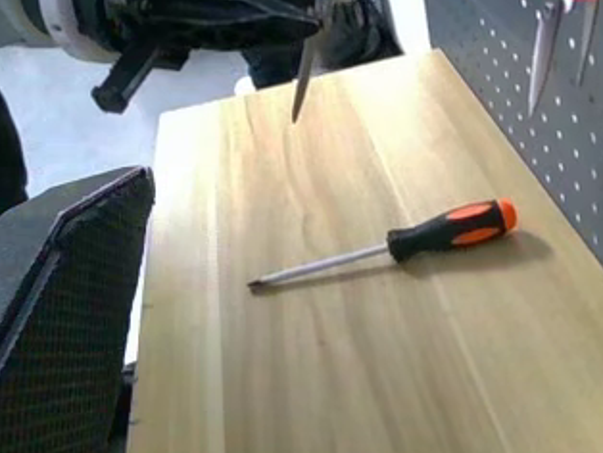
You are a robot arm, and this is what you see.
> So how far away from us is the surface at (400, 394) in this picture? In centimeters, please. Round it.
41
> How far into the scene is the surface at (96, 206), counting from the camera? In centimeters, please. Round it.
8
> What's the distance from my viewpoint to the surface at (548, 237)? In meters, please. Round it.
0.48
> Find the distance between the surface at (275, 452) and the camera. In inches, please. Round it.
16
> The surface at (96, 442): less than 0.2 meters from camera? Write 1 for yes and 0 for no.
1
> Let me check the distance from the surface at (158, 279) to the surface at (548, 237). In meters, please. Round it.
0.27
